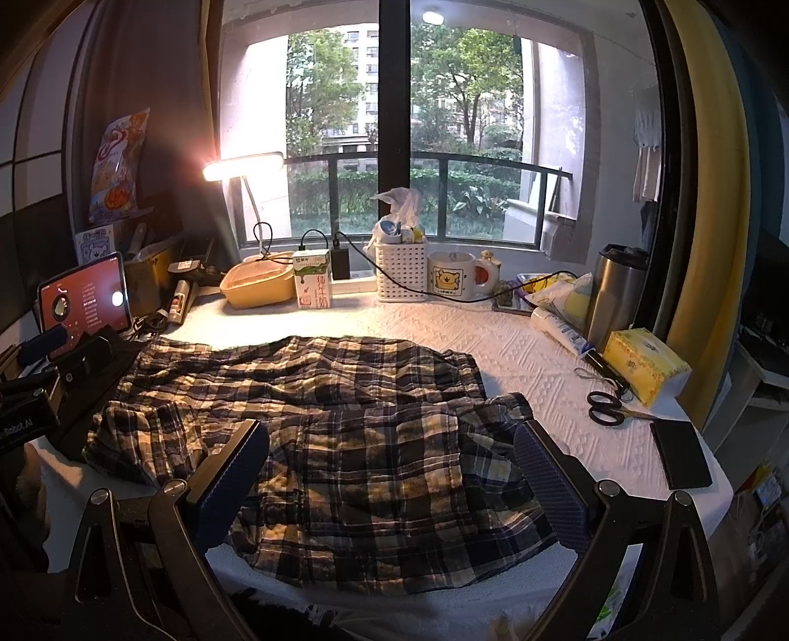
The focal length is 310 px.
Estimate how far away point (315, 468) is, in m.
0.209
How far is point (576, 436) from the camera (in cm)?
26.6
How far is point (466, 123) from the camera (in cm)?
199.3
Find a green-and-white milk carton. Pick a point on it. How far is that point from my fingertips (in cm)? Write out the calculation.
Where the fingertips would meet: pixel (394, 421), depth ≈ 12.9 cm
Green-and-white milk carton: pixel (313, 279), depth ≈ 52.5 cm
Forward = object depth − fingertip depth = 52.5 − 12.9 = 39.6 cm
Right of the fingertips ≈ -14.1 cm
Down from the fingertips ≈ -14.1 cm
Total distance = √(forward² + right² + down²) = √(39.6² + (-14.1)² + (-14.1)²) = 44.3 cm
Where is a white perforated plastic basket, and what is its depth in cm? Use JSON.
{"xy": [401, 271], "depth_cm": 53.8}
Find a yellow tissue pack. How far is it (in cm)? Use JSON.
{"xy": [643, 363], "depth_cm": 28.8}
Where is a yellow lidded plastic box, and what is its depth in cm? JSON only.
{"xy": [259, 286], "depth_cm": 51.7}
